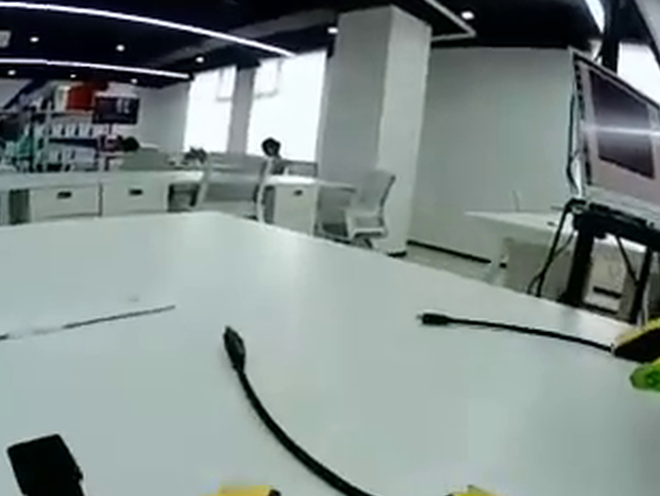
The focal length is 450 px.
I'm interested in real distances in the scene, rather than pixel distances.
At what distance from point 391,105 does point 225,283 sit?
13.288 feet

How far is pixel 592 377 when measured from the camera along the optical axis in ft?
1.15

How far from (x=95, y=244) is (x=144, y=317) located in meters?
0.35

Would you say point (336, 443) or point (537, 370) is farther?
point (537, 370)

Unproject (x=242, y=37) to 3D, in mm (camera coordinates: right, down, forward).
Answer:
(-1170, -2784, 5440)

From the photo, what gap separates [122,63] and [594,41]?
6.15m

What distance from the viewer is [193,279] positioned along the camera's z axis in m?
0.54

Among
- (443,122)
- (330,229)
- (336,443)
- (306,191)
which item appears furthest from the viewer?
(443,122)

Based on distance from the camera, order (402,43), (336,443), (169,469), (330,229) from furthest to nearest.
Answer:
(402,43), (330,229), (336,443), (169,469)

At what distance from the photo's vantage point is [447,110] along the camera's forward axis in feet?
17.46

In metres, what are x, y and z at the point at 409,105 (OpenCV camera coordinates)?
(0.803, -1.475, 4.465)

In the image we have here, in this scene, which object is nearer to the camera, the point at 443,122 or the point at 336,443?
the point at 336,443

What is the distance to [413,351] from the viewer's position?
391mm

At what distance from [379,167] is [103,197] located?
2.77 m

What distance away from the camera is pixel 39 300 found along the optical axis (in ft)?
1.33

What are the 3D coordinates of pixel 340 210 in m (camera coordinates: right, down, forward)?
(0.087, -0.306, 3.689)

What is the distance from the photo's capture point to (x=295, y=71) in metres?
5.67

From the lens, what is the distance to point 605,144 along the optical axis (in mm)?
594

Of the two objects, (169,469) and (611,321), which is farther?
(611,321)

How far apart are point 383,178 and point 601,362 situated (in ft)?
11.04

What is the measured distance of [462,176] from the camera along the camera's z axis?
523.5 cm

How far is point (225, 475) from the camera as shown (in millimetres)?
205

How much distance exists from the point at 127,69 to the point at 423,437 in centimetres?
687.1
